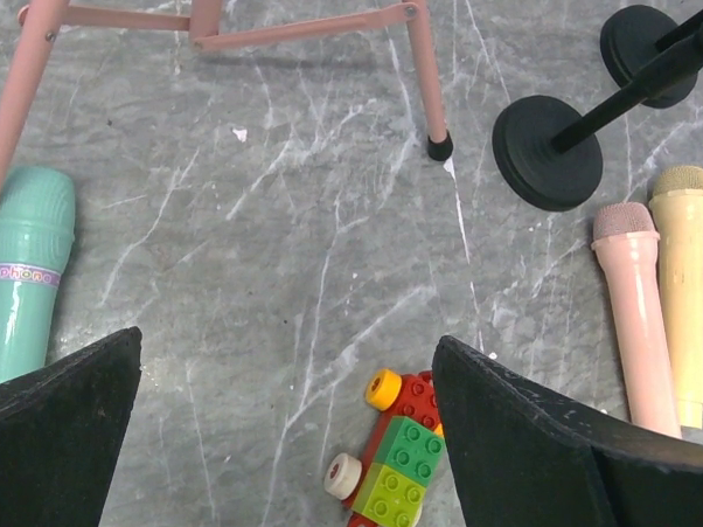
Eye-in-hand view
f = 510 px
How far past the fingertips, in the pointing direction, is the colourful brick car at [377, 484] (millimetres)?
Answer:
16
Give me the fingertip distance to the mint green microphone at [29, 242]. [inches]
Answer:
8.0
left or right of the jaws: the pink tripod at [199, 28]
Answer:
left
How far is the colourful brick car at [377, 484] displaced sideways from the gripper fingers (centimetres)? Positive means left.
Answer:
-4.9
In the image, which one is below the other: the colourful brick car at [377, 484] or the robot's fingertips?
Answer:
the colourful brick car at [377, 484]
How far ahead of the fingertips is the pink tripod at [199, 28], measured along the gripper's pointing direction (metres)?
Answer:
0.260
